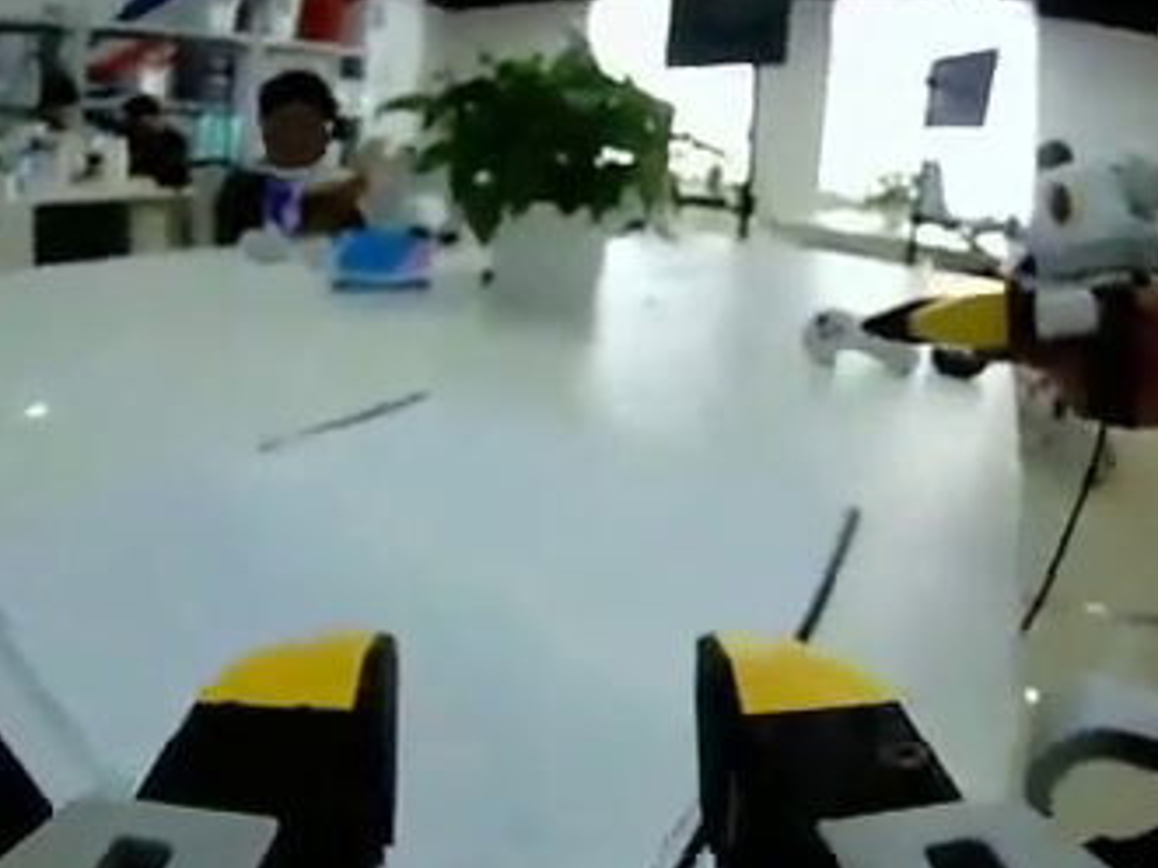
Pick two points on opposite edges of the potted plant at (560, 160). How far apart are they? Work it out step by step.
Real size ≈ 25.6 cm
Opposite edges: (463, 220), (660, 100)
Apparent size = √((660 − 463)² + (220 − 100)²) = 231 px
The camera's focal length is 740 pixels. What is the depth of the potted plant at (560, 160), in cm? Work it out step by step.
Depth = focal length × real size / apparent size = 740 × 25.6 / 231 = 82.0 cm
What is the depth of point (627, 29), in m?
5.562
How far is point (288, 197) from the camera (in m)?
1.163
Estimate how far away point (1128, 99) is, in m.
3.720
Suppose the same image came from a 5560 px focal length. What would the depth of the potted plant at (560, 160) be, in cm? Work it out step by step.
Depth = focal length × real size / apparent size = 5560 × 25.6 / 231 = 616.2 cm
